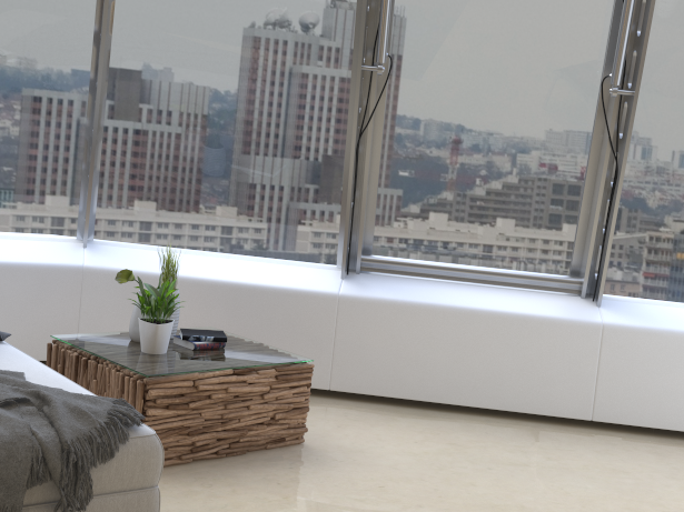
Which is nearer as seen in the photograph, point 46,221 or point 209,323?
point 209,323

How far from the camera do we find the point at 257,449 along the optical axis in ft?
15.5

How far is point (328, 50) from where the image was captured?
19.1 feet

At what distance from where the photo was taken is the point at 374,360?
5820 millimetres

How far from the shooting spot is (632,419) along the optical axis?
5.73 m

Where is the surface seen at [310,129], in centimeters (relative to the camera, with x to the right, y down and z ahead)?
(-19, -77, 601)

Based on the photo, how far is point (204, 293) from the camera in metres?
5.87

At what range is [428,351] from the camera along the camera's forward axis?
228 inches

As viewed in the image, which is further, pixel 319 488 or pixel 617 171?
pixel 617 171

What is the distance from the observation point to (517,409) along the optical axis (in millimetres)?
5776

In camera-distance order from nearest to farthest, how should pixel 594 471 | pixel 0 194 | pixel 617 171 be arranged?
pixel 594 471 → pixel 617 171 → pixel 0 194

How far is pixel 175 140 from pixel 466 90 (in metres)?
1.82

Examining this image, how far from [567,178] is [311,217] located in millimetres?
1596

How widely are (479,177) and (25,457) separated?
362cm

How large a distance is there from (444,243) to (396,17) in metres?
1.44

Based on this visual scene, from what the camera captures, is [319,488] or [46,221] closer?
[319,488]

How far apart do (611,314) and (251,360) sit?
7.49ft

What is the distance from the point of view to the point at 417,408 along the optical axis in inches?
231

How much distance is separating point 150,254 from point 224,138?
85cm

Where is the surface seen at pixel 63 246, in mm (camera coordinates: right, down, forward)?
(-1715, -63, 6107)

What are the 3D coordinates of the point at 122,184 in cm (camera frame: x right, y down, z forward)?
(-139, -45, 627)

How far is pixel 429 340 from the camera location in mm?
5784

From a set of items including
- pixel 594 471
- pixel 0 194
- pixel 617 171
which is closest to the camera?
pixel 594 471
